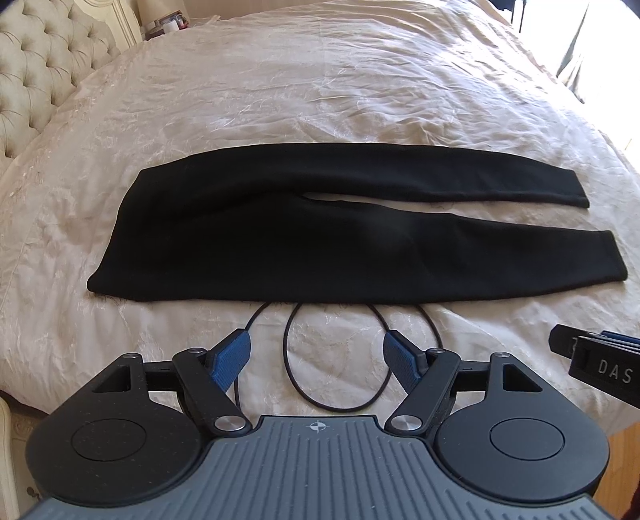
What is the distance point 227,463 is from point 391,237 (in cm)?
35.2

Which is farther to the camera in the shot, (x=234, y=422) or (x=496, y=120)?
(x=496, y=120)

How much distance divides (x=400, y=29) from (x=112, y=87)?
106.7cm

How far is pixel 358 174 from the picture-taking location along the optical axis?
1.396 ft

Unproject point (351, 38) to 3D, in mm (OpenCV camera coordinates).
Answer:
(115, -773, 787)

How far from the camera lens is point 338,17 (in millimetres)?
933

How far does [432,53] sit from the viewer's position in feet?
2.275

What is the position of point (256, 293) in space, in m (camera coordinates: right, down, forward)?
(-0.073, 0.031, 0.345)

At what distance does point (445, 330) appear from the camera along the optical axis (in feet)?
1.000

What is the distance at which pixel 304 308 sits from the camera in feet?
1.100

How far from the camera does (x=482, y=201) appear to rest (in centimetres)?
40.0

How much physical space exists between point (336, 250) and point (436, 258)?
129mm

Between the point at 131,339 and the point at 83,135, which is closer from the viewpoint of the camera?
the point at 131,339

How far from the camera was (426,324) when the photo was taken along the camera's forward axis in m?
0.314

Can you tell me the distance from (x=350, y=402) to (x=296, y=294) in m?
0.137

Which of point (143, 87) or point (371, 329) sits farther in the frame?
point (143, 87)

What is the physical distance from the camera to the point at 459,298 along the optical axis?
0.325m
